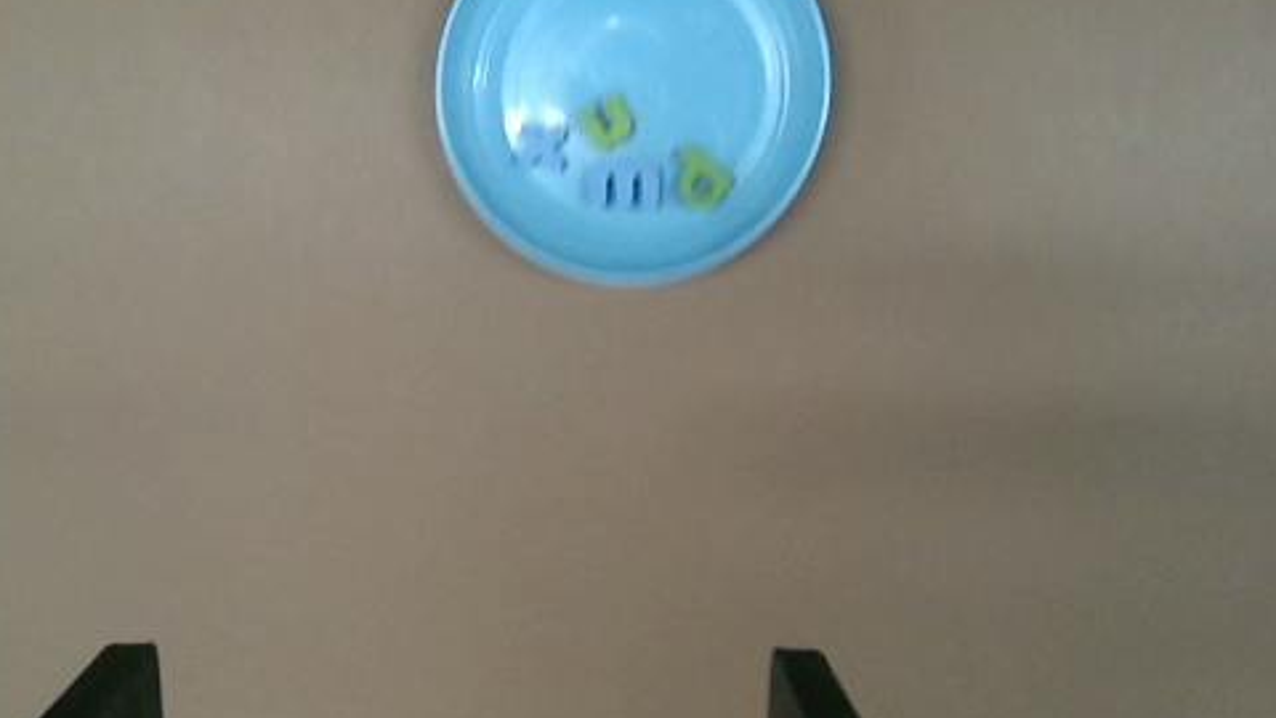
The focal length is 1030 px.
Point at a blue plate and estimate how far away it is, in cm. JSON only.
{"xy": [634, 3], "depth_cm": 53.6}
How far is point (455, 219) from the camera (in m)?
0.566
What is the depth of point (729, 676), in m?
0.582
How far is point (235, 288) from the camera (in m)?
0.584
